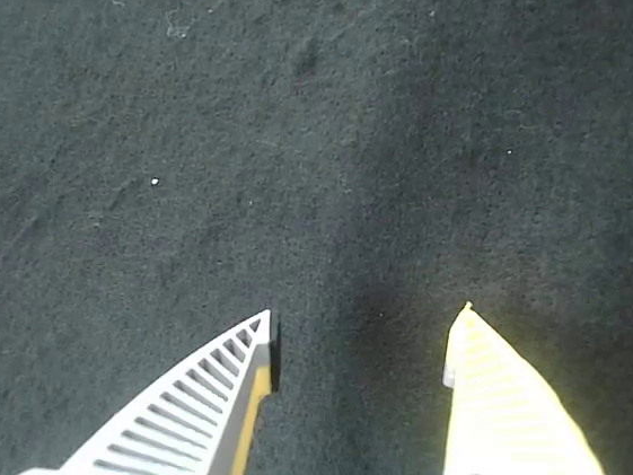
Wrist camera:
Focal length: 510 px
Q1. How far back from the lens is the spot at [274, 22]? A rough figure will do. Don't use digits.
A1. eighteen centimetres

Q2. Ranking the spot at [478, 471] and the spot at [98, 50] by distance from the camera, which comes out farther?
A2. the spot at [98, 50]

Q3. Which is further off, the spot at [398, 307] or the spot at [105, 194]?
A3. the spot at [105, 194]

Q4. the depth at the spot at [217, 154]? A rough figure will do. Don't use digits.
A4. seventeen centimetres

